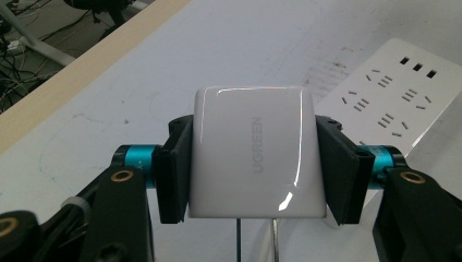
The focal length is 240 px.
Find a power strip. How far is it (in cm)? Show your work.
Position in the image: (393, 98)
Endpoints: (361, 66), (431, 126)
Size in pixels = sqrt((431 - 361)**2 + (126 - 66)**2) = 92 px
Physical size ~ 8.7 cm
Depth = focal length * physical size / size in pixels = 240 * 8.7 / 92 = 22.7 cm
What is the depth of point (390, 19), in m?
0.34
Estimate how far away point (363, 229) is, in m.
0.20
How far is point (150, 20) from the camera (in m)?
0.40
